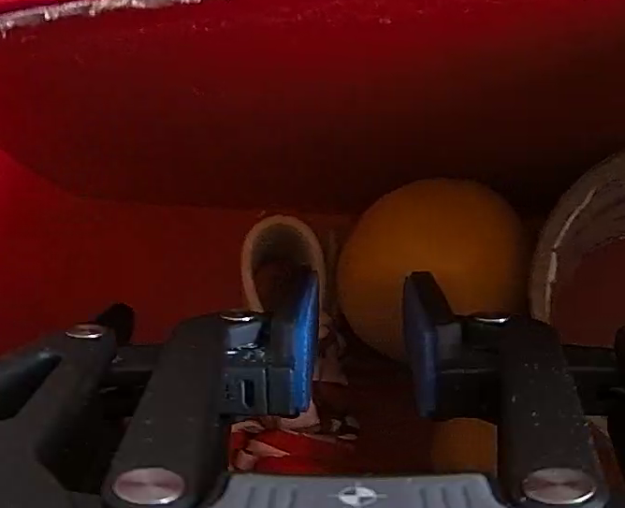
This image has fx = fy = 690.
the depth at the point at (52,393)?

Roughly 0.078 m.

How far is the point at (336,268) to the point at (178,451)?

Roughly 0.143 m.

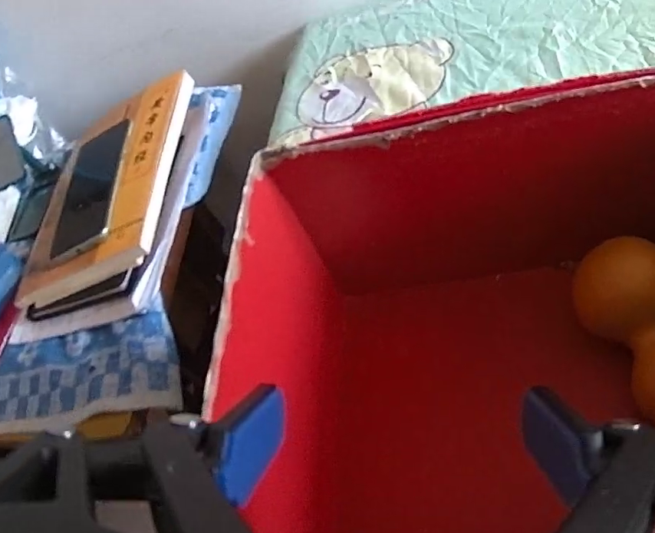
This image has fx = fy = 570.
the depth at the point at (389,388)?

Roughly 0.327 m.

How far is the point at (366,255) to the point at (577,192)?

Roughly 0.129 m.

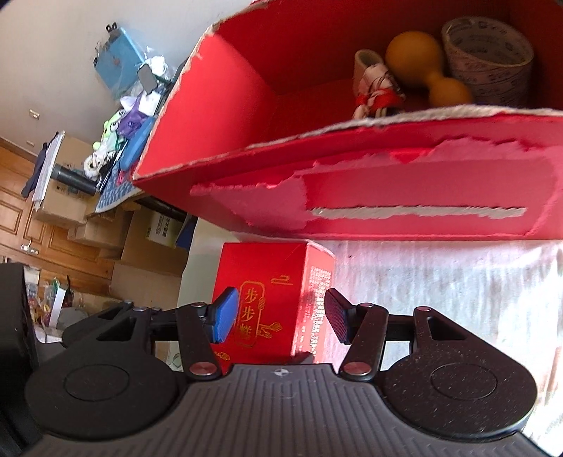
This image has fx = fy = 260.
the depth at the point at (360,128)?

Roughly 0.074 m.

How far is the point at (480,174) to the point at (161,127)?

Roughly 0.201 m.

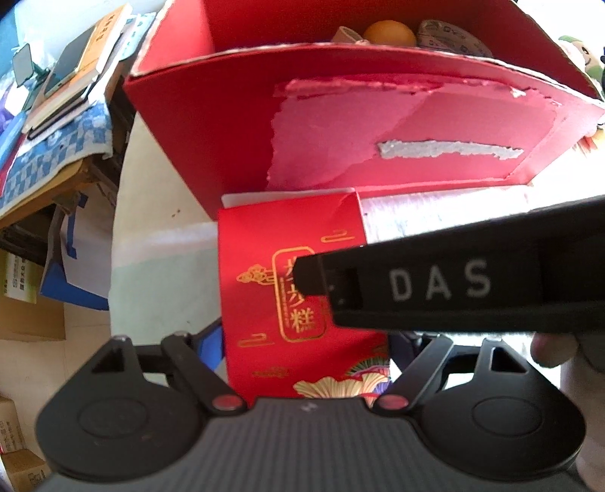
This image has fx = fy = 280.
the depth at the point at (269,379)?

Roughly 0.124 m.

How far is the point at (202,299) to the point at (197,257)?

Roughly 0.031 m.

